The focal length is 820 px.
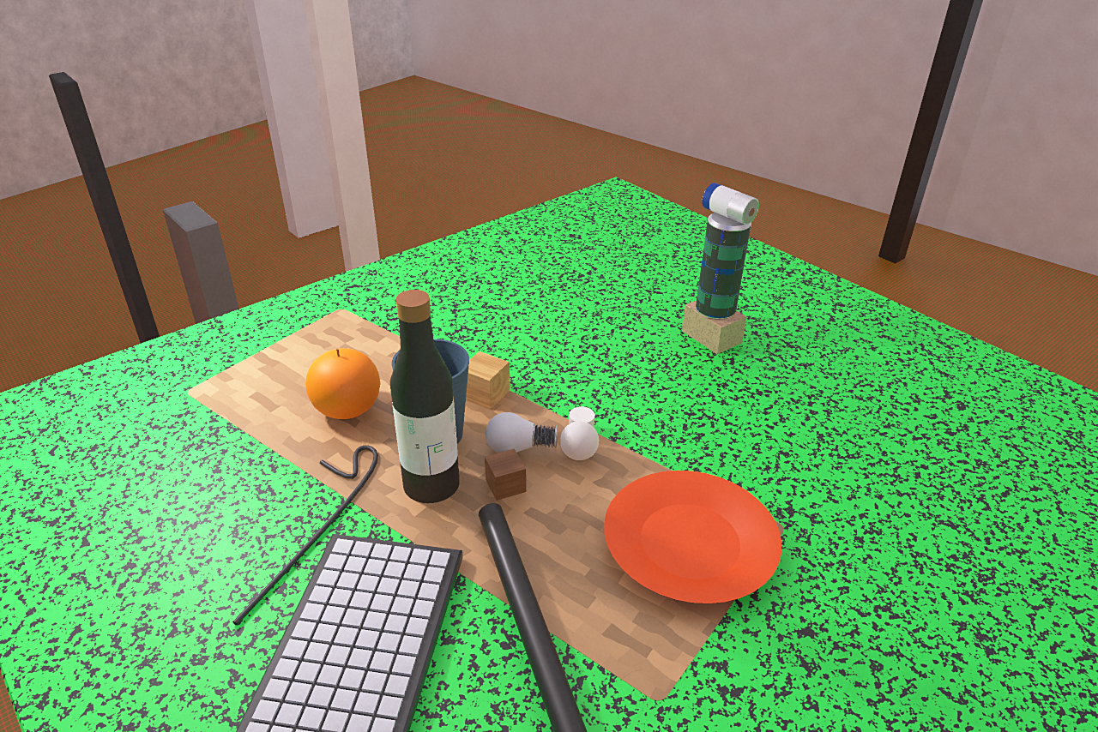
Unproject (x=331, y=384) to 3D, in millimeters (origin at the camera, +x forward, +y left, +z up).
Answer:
(907, 242, -20)

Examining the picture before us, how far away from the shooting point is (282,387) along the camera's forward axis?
100.6 centimetres

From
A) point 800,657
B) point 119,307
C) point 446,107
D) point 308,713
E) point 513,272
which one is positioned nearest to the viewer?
point 308,713

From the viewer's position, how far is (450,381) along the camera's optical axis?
0.789 metres

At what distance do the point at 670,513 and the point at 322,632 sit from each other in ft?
1.166

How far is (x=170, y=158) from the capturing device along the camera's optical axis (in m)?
3.948

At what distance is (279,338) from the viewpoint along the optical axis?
3.586 feet

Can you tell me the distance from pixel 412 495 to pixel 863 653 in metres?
0.453

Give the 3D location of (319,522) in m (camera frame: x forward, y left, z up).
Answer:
(0.827, 0.232, -0.158)

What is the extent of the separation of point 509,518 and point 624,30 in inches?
142.72

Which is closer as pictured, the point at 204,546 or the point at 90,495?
the point at 204,546

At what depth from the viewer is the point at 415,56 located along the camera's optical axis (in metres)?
4.982

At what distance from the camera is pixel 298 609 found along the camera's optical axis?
0.724 metres

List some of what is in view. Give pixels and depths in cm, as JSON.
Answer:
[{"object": "battery", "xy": [730, 203], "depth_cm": 97.8}, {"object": "cube", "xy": [505, 474], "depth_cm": 83.7}]

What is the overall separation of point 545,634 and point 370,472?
11.33 inches

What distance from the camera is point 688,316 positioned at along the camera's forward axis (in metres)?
1.096

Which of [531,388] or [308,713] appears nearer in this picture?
[308,713]

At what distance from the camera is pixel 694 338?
110.0cm
